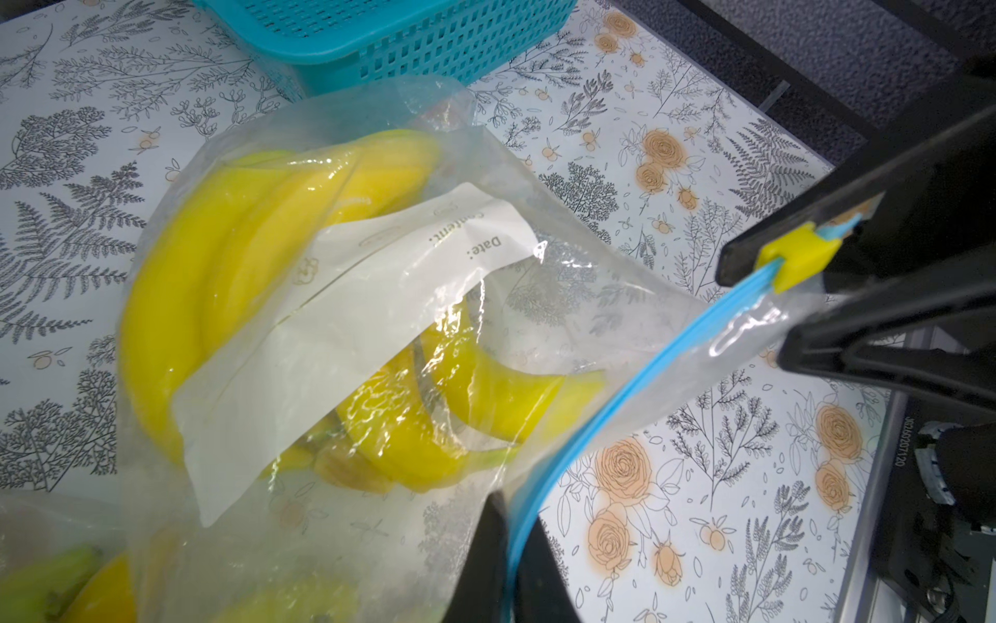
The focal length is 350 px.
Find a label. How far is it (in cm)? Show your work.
Pixel: (382, 271)
Edge pixels: (287, 280), (368, 377)
Span in pixels = sqrt((368 - 287)^2 + (377 - 280)^2) = 126 px
Real span ≈ 5.1 cm
Depth = focal length * real span / span in pixels = 350 * 5.1 / 126 = 14.2 cm
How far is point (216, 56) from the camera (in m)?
0.288
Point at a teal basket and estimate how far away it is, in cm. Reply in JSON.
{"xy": [323, 46], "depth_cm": 17.4}
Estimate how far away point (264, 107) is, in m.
0.279
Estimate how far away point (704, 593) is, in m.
0.213
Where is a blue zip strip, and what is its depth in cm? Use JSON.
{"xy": [530, 489], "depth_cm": 8.5}
